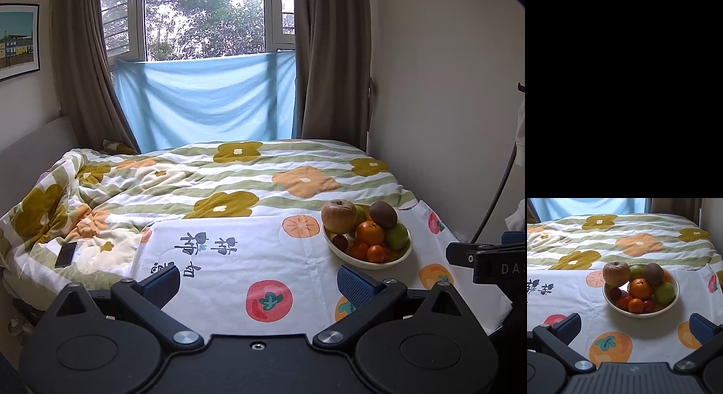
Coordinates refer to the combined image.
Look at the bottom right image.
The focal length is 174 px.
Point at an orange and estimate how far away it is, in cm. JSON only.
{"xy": [641, 289], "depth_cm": 41.3}
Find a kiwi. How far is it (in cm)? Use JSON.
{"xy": [653, 274], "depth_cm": 41.7}
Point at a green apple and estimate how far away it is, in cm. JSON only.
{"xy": [664, 293], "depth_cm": 40.8}
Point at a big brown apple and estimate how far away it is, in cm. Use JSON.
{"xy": [616, 273], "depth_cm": 41.1}
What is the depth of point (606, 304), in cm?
43.9
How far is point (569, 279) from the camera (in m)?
0.519
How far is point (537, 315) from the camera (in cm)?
40.2
